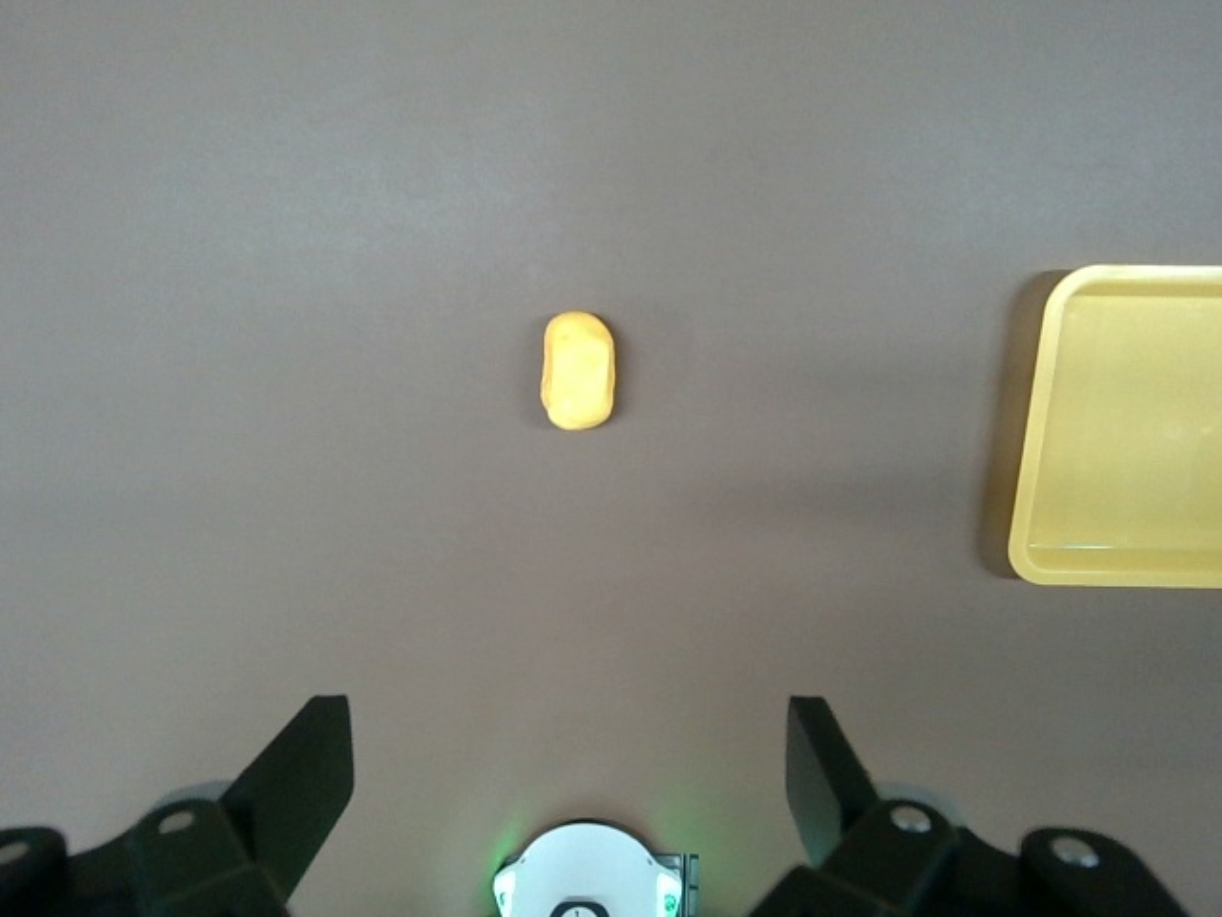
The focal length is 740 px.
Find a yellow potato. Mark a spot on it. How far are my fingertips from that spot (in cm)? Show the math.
Where the fingertips would meet: at (570, 746), depth ≈ 16.4 cm
Yellow potato: at (579, 348), depth ≈ 55.1 cm
Ahead = object depth - fingertip depth = 55.1 - 16.4 = 38.7 cm
Right of the fingertips ≈ -1.7 cm
Down from the fingertips ≈ -15.0 cm
Straight-line distance = √(ahead² + right² + down²) = √(38.7² + (-1.7)² + (-15.0)²) = 41.5 cm
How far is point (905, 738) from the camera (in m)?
0.665
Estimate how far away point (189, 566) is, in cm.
64.9
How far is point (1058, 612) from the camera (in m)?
0.632
